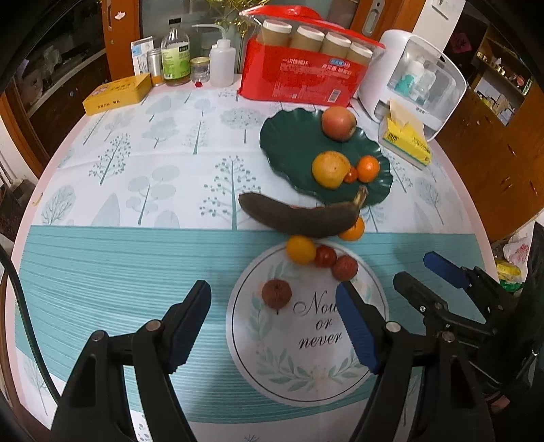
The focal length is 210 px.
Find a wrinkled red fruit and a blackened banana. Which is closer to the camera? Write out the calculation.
Wrinkled red fruit: at (276, 293), depth ≈ 20.3 cm
Blackened banana: at (299, 218), depth ≈ 23.1 cm
Comparison: 20.3 < 23.1
Closer: wrinkled red fruit
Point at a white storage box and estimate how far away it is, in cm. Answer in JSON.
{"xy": [415, 85], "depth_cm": 36.6}
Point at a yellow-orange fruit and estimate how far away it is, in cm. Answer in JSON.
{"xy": [330, 169], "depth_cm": 27.0}
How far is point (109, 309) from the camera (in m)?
0.18
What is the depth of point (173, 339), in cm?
6.8
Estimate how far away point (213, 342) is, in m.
0.19
